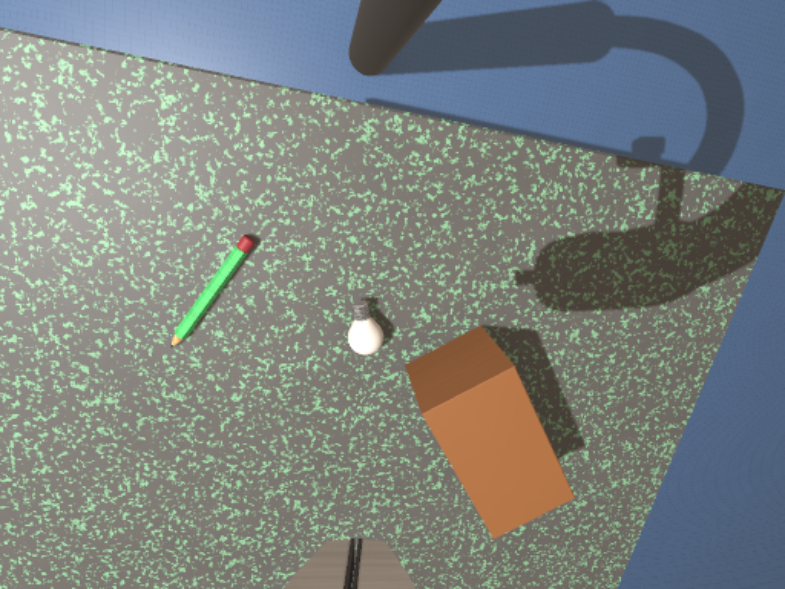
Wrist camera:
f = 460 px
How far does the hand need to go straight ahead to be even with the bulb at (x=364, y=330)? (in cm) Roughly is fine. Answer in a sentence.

For the fingertips to be even with the bulb at (x=364, y=330), the arm must advance 23 cm.

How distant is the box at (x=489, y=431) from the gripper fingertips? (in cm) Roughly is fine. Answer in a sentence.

Measured at the fingertips, my distance to the box at (x=489, y=431) is 23 cm.

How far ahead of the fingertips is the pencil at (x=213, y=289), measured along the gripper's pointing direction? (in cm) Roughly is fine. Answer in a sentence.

The pencil at (x=213, y=289) lies ahead of the gripper tips, along the gripper axis, by 23 cm.

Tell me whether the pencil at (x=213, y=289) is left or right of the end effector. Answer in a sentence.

Relative to the end effector, the pencil at (x=213, y=289) falls on the left.

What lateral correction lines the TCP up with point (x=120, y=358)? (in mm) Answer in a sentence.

Centering the tool tip on point (x=120, y=358) calls for a sideways translation of 200 mm left.

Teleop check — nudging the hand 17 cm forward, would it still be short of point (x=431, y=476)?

yes

